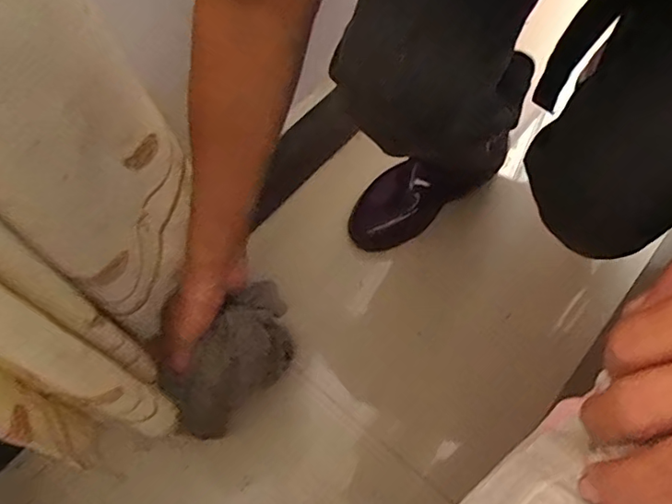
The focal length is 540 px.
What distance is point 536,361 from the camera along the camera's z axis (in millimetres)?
622

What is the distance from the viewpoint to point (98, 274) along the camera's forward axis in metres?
0.382

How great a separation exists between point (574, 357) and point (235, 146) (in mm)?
451

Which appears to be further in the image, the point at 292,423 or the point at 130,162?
the point at 292,423

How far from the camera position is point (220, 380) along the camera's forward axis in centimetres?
47.9

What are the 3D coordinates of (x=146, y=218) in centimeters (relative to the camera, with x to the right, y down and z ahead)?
(-14.5, -2.6, 43.3)

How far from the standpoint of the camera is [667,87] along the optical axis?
1.332 feet

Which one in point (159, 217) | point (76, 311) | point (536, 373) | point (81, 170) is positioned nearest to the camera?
point (81, 170)

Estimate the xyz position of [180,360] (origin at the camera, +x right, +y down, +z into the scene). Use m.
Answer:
(-0.134, 0.094, 0.484)

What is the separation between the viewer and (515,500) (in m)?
0.181

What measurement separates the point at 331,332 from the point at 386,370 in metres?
0.083

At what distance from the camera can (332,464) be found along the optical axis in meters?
0.608

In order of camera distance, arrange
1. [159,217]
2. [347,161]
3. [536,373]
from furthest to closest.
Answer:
[347,161] > [536,373] > [159,217]

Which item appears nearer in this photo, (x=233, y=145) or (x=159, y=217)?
(x=233, y=145)

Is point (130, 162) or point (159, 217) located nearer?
point (130, 162)

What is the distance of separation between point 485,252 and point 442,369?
163 millimetres

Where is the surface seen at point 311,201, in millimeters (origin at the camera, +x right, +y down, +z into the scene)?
(-33, -68, 740)

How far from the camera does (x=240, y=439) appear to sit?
612 millimetres

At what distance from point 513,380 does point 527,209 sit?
22.3 centimetres

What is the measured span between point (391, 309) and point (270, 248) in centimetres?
17.4

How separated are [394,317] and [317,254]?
129mm

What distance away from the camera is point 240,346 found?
19.14 inches

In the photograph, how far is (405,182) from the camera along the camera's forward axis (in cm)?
69.5
